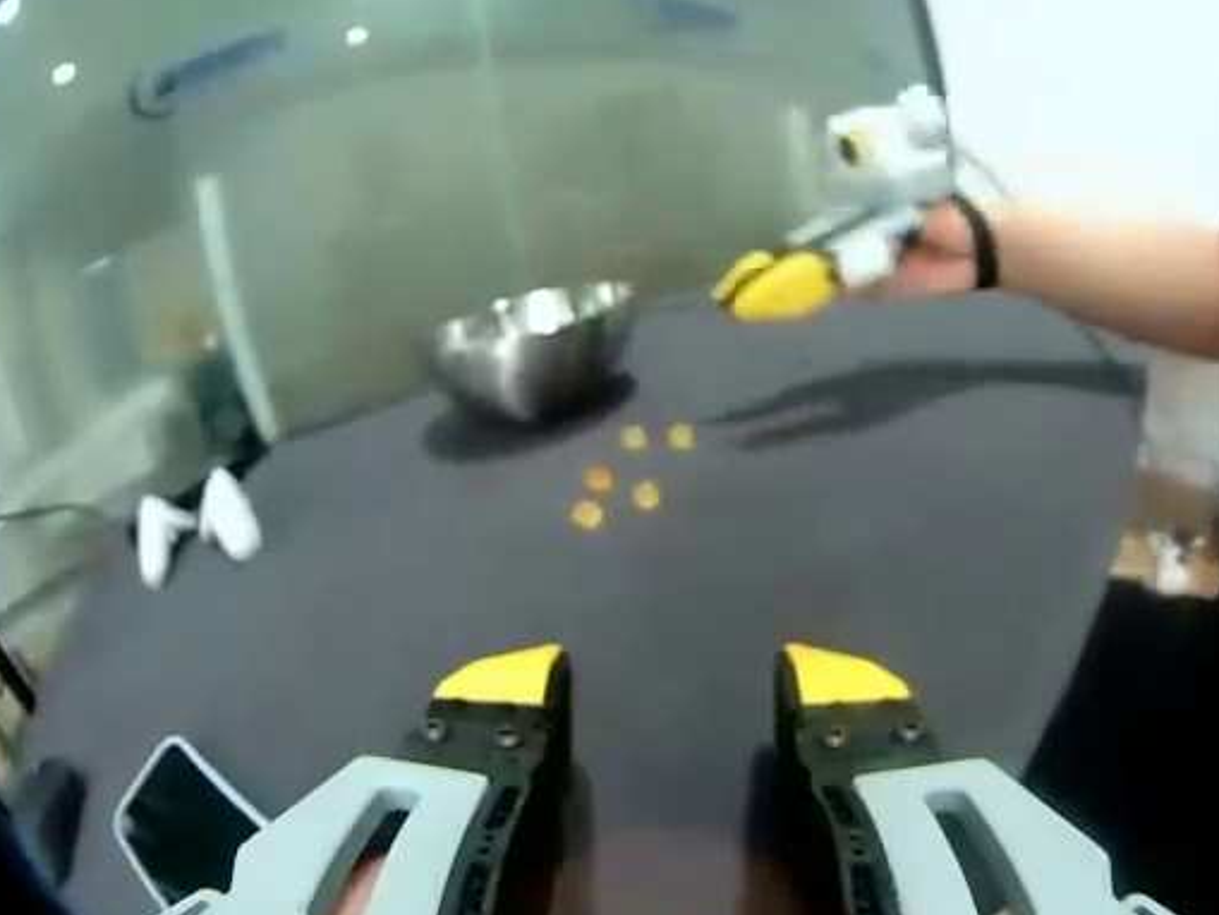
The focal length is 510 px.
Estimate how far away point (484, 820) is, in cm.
4.9
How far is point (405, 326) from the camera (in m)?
0.621
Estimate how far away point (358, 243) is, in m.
0.546
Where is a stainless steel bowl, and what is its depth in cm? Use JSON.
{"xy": [532, 346], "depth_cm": 34.6}
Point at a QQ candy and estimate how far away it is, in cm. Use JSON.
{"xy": [599, 477], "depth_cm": 32.4}
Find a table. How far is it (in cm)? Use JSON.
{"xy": [899, 523], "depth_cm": 23.4}
